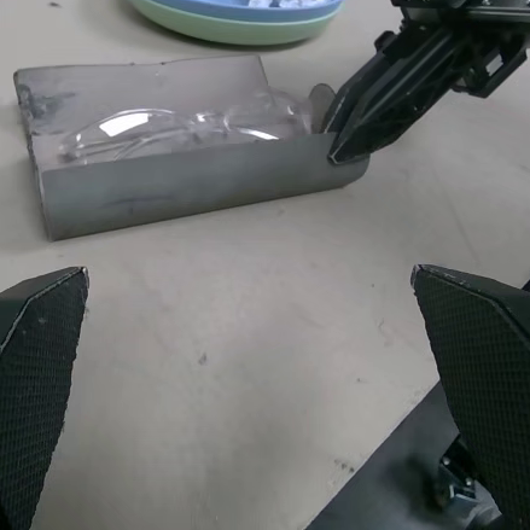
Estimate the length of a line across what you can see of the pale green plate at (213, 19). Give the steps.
Physical size ≈ 14.2 cm
Opposite edges: (137, 9), (319, 33)
Apparent size = √((319 - 137)² + (33 - 9)²) = 184 px
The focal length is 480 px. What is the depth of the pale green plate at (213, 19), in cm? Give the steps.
Distance from the camera = focal length × physical size / apparent size = 480 × 14.2 / 184 = 37.0 cm
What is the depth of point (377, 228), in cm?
22.7
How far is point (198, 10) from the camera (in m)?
0.33
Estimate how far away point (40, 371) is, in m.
0.08
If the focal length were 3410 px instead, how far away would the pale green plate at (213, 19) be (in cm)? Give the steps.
Distance from the camera = focal length × physical size / apparent size = 3410 × 14.2 / 184 = 263.2 cm
